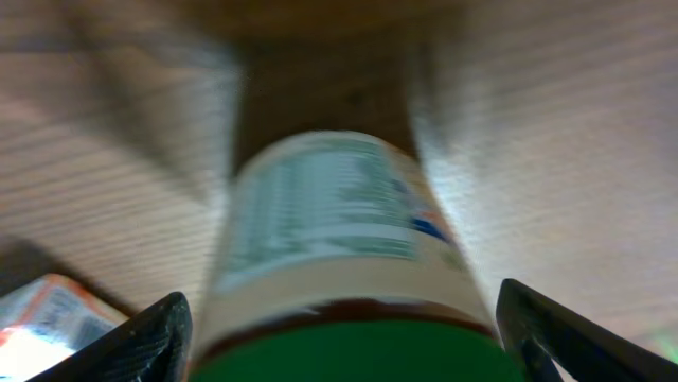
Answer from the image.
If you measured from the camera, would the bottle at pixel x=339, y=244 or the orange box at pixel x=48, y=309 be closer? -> the bottle
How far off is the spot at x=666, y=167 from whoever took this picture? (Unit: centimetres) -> 12 cm
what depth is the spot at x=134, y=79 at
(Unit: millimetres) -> 88 mm
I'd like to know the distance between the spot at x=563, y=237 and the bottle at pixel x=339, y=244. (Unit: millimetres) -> 116 mm
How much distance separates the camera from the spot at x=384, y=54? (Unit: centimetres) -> 9 cm
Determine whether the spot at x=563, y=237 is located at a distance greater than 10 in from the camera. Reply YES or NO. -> NO
